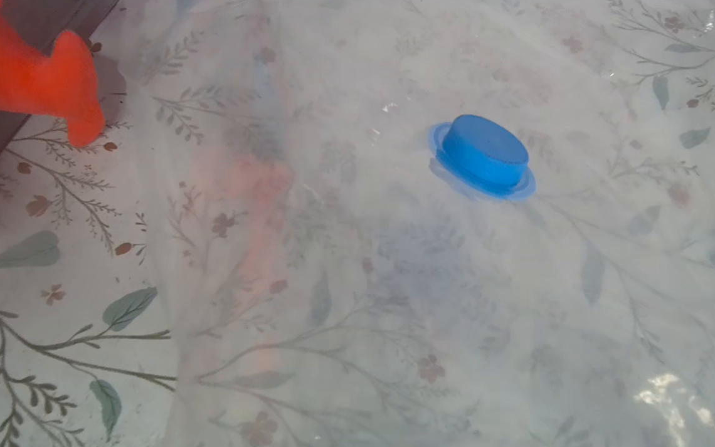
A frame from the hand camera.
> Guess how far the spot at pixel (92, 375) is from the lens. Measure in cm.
22.0cm.
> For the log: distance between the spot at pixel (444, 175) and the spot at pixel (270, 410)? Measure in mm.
156mm.
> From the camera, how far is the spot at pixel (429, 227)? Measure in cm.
24.4cm.
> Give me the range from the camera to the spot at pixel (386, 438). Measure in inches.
7.9in.
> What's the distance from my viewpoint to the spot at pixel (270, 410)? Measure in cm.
21.0cm.
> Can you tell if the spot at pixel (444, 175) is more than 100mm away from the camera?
Yes.
